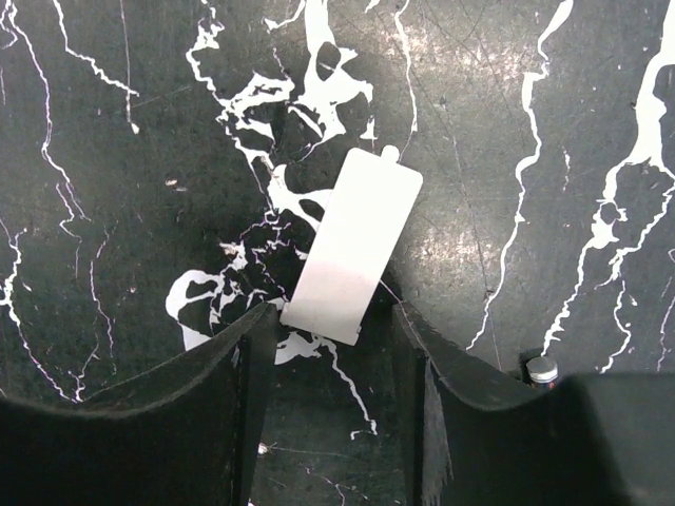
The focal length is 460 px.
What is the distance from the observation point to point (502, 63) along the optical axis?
0.13 m

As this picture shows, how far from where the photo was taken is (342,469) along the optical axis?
0.578 feet

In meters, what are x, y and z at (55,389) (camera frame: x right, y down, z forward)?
(-0.099, 0.048, 0.162)

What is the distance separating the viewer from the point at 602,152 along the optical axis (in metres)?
0.14

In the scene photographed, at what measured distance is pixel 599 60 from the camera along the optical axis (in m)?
0.13

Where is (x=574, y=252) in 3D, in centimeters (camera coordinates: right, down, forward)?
(7.8, 0.0, 14.7)

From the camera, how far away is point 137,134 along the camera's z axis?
5.25 inches

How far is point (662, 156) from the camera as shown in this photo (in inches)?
5.38

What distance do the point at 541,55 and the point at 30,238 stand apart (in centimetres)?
16.2

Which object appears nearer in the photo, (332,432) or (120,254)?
(120,254)

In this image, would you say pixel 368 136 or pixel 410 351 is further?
pixel 368 136

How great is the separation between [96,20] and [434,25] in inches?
3.56

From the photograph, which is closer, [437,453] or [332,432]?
[437,453]

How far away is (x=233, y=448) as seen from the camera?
9.7 cm

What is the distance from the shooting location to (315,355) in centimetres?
15.9

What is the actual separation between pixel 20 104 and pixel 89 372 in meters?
0.09

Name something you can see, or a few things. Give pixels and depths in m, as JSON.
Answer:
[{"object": "small flat white cover", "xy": [354, 246], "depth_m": 0.143}]

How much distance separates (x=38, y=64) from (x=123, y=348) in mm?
89
